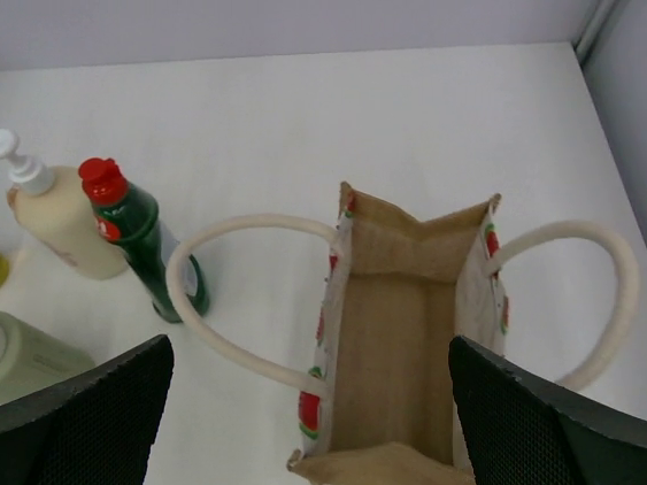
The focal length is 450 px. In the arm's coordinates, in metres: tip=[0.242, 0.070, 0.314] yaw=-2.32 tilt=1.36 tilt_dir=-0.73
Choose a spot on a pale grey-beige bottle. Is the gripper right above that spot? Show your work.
Pale grey-beige bottle: pixel (6, 359)
Spot straight below the gripper: (328, 435)
Offset right in the image: about -0.251 m
Offset up in the image: about 0.054 m
Image right, in the arm's axes = (cos(yaw), sin(yaw)) = (cos(-2.32), sin(-2.32)) = (-0.681, -0.732)
Image up, in the arm's axes = (-sin(yaw), cos(yaw)) = (0.732, -0.681)
Move = offset right * image right + offset up * image up = -0.251 * (-0.681, -0.732) + 0.054 * (0.732, -0.681) = (0.210, 0.147) m
Target = tip + move = (0.242, 0.070) + (0.210, 0.147) = (0.452, 0.217) m
Distance to move = sqrt(0.210^2 + 0.147^2) = 0.256 m
Lined up (within 0.02 m)? 0.256 >= 0.02, so no
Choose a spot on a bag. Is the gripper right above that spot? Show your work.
Bag: pixel (413, 284)
Spot straight below the gripper: (328, 435)
Offset right in the image: about 0.087 m
Offset up in the image: about 0.162 m
Image right, in the arm's axes = (cos(yaw), sin(yaw)) = (cos(-2.32), sin(-2.32)) = (-0.681, -0.732)
Image up, in the arm's axes = (-sin(yaw), cos(yaw)) = (0.732, -0.681)
Move = offset right * image right + offset up * image up = 0.087 * (-0.681, -0.732) + 0.162 * (0.732, -0.681) = (0.059, -0.174) m
Target = tip + move = (0.242, 0.070) + (0.059, -0.174) = (0.301, -0.104) m
Distance to move = sqrt(0.059^2 + (-0.174)^2) = 0.184 m
Lined up (within 0.02 m)? 0.184 >= 0.02, so no
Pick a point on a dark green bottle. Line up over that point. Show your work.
Dark green bottle: pixel (126, 212)
Spot straight below the gripper: (328, 435)
Offset right in the image: about -0.150 m
Offset up in the image: about 0.153 m
Image right, in the arm's axes = (cos(yaw), sin(yaw)) = (cos(-2.32), sin(-2.32)) = (-0.681, -0.732)
Image up, in the arm's axes = (-sin(yaw), cos(yaw)) = (0.732, -0.681)
Move = offset right * image right + offset up * image up = -0.150 * (-0.681, -0.732) + 0.153 * (0.732, -0.681) = (0.214, 0.006) m
Target = tip + move = (0.242, 0.070) + (0.214, 0.006) = (0.456, 0.076) m
Distance to move = sqrt(0.214^2 + 0.006^2) = 0.214 m
Lined up already (within 0.02 m)? 0.214 >= 0.02, so no
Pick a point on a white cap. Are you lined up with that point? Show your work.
White cap: pixel (29, 172)
Spot straight below the gripper: (328, 435)
Offset right in the image: about -0.256 m
Offset up in the image: about 0.209 m
Image right, in the arm's axes = (cos(yaw), sin(yaw)) = (cos(-2.32), sin(-2.32)) = (-0.681, -0.732)
Image up, in the arm's axes = (-sin(yaw), cos(yaw)) = (0.732, -0.681)
Move = offset right * image right + offset up * image up = -0.256 * (-0.681, -0.732) + 0.209 * (0.732, -0.681) = (0.327, 0.045) m
Target = tip + move = (0.242, 0.070) + (0.327, 0.045) = (0.569, 0.115) m
Distance to move = sqrt(0.327^2 + 0.045^2) = 0.330 m
Lined up (within 0.02 m)? 0.330 >= 0.02, so no
